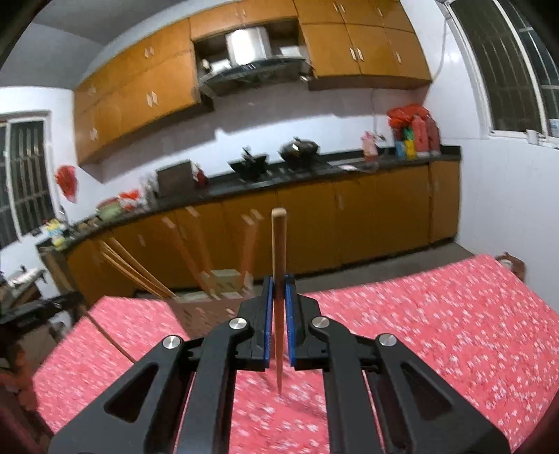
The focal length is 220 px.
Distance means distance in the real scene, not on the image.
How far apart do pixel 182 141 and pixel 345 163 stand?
4.902ft

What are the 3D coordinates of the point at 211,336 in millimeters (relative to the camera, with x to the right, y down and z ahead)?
(-25, 40, 68)

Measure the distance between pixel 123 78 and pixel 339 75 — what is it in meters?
1.924

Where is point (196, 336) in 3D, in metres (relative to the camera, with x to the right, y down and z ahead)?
(-0.136, 0.181, 0.304)

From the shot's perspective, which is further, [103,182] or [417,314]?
[103,182]

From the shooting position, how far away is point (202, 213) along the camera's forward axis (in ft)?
4.720

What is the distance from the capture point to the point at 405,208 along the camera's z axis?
1.393 m

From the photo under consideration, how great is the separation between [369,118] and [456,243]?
1418 millimetres

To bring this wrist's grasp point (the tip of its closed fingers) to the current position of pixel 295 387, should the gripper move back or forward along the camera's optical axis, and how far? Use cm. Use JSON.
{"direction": "forward", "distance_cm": 11.7}

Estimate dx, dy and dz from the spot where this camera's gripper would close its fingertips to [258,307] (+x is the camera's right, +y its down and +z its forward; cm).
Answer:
(-1.0, -0.1, -3.8)

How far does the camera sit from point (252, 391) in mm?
248

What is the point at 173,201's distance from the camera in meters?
1.541

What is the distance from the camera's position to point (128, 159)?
185.6cm

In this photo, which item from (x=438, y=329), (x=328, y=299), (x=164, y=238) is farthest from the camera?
(x=164, y=238)

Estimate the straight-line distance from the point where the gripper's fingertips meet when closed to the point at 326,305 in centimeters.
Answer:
32.4

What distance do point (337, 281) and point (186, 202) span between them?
1.215 metres

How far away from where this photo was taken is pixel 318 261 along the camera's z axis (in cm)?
155.2

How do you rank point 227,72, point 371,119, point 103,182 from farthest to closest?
point 103,182
point 371,119
point 227,72

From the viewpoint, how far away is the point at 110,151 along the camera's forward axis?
169.3cm

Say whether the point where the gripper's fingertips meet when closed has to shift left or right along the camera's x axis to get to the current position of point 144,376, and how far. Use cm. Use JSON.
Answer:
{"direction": "left", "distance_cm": 4.6}

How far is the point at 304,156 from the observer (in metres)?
1.531

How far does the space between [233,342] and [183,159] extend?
6.968 feet

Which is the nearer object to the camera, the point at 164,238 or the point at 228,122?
the point at 164,238

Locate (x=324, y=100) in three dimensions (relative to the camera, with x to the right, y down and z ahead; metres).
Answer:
(0.409, -1.135, 1.676)

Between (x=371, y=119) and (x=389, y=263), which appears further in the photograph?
(x=371, y=119)

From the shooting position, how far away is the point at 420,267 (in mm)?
1350

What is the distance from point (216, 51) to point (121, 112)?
3.421ft
